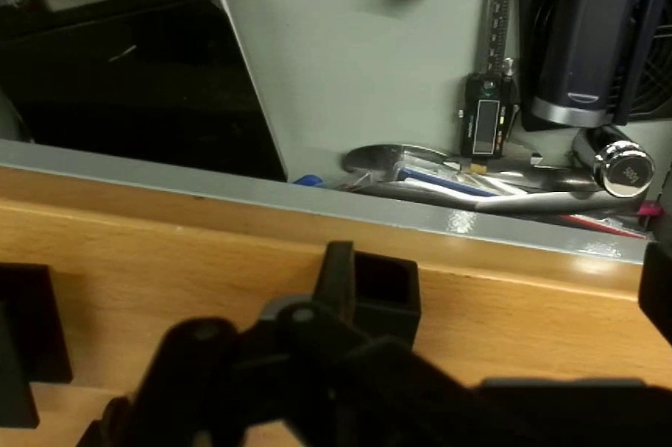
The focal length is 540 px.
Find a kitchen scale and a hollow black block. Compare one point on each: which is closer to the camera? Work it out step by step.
Kitchen scale: pixel (115, 73), depth ≈ 34.5 cm
Hollow black block: pixel (386, 307), depth ≈ 24.7 cm
Comparison: 24.7 < 34.5
Closer to the camera: hollow black block
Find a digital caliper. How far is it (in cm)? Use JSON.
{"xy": [497, 43], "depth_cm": 37.4}
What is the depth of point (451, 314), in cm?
29.4
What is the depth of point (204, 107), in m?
0.363
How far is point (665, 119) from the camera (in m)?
0.401
